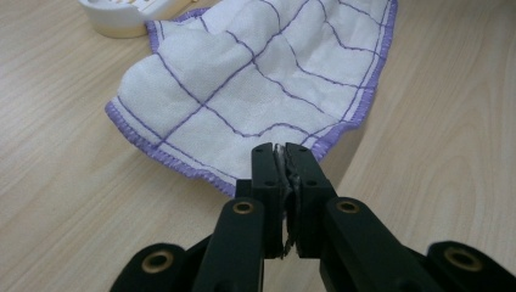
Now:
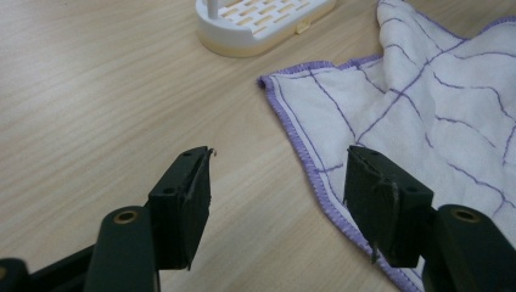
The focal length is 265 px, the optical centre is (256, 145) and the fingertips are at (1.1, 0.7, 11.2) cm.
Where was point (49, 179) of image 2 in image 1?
out of view
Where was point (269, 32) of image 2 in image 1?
[159, 4]
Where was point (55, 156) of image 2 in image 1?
out of view
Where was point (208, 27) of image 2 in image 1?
[92, 12]
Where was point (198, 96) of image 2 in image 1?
[96, 82]
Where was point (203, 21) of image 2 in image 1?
[85, 6]
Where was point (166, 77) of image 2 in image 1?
[61, 70]
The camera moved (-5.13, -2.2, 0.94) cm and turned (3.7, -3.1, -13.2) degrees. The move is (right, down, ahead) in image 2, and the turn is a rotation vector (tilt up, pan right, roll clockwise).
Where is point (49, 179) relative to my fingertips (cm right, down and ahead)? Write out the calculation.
In image 1: out of view, so can't triangulate
Depth by eye ~ 14.1 cm
Right of the camera ~ -11.2 cm
Down from the camera ~ 1.8 cm
Offset = (right, down, depth) - fingertips = (-11.2, 1.8, 14.1) - (1.1, 0.7, 11.2) = (-12.3, 1.1, 2.9) cm
Is that point where the fingertips would close? no
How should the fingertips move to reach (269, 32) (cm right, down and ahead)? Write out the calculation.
In image 1: (159, 4)
Lens distortion: small
Without the rotation = (159, 4) rotated by (-3.7, 3.1, 13.2) degrees = (209, 11)
Disparity in x = 209 - 269 = -60 px
Pixels from centre = 209 - 256 = -47 px
Depth = (focal length * move right - pixels from centre * move ahead) / disparity = (265 * (-5.13) - (-47) * 0.94) / (-60) = (-1359.45 - (-44.18)) / (-60) = -1315.27 / (-60) = 21.9 cm
Right of the camera = (x - centre x) * depth / focal length = (269 - 256) * 21.9 / 265 = 1.1 cm
Down from the camera = (y - centre y) * depth / focal length = (32 - 145) * 21.9 / 265 = -9.3 cm
Offset = (right, down, depth) - fingertips = (1.1, -9.3, 21.9) - (1.1, 0.7, 11.2) = (0.0, -10.0, 10.7) cm
Is that point where the fingertips would close? no
